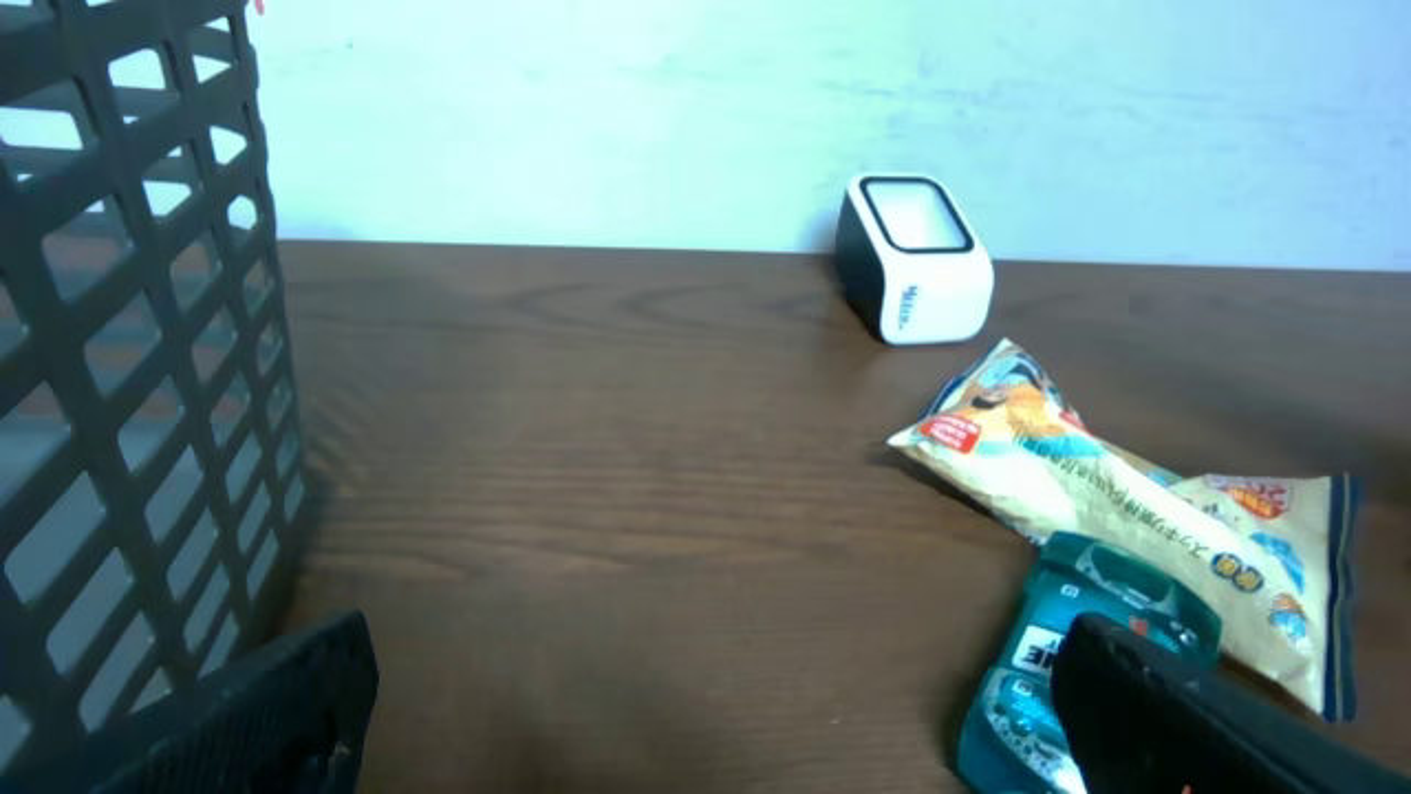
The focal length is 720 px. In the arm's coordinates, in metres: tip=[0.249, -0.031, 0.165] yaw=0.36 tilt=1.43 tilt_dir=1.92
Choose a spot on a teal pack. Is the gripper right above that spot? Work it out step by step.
Teal pack: pixel (1090, 576)
Going straight down, the gripper lands: below the image
Error right in the image ~ 0.179 m
Error up in the image ~ 0.149 m
Image right, in the arm's axes = (cos(yaw), sin(yaw)) = (cos(0.36), sin(0.36)) = (0.936, 0.352)
Image up, in the arm's axes = (-sin(yaw), cos(yaw)) = (-0.352, 0.936)
Move = error right * image right + error up * image up = 0.179 * (0.936, 0.352) + 0.149 * (-0.352, 0.936) = (0.115, 0.202) m
Goal = tip + move = (0.249, -0.031) + (0.115, 0.202) = (0.364, 0.171) m
Distance to move = sqrt(0.115**2 + 0.202**2) = 0.232 m
Lined up (within 0.02 m)? 0.232 >= 0.02, so no
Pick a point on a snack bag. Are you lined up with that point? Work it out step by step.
Snack bag: pixel (1242, 537)
Going straight down, the gripper lands: below the image
Error right in the image ~ 0.255 m
Error up in the image ~ 0.170 m
Image right, in the arm's axes = (cos(yaw), sin(yaw)) = (cos(0.36), sin(0.36)) = (0.936, 0.352)
Image up, in the arm's axes = (-sin(yaw), cos(yaw)) = (-0.352, 0.936)
Move = error right * image right + error up * image up = 0.255 * (0.936, 0.352) + 0.170 * (-0.352, 0.936) = (0.179, 0.249) m
Goal = tip + move = (0.249, -0.031) + (0.179, 0.249) = (0.428, 0.218) m
Distance to move = sqrt(0.179**2 + 0.249**2) = 0.307 m
Lined up (within 0.02 m)? 0.307 >= 0.02, so no
